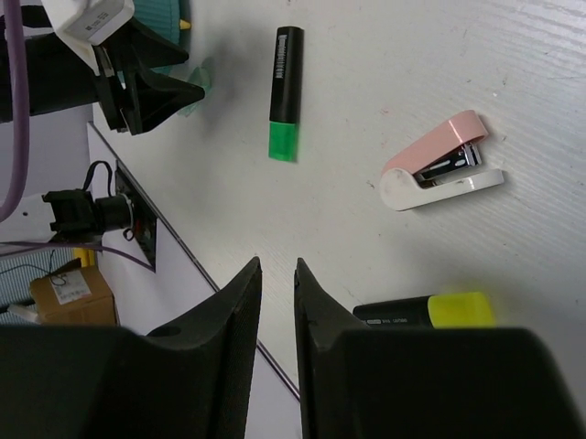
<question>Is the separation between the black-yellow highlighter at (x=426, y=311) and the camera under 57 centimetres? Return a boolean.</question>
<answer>true</answer>
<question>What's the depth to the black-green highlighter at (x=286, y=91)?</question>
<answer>The black-green highlighter at (x=286, y=91) appears at a camera distance of 29.1 centimetres.</answer>
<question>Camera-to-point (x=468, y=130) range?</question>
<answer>The range from the camera to point (x=468, y=130) is 18.5 centimetres.</answer>
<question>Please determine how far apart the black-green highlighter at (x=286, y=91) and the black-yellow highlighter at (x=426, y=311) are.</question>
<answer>Measured in 3D, the distance from the black-green highlighter at (x=286, y=91) to the black-yellow highlighter at (x=426, y=311) is 19.7 centimetres.</answer>
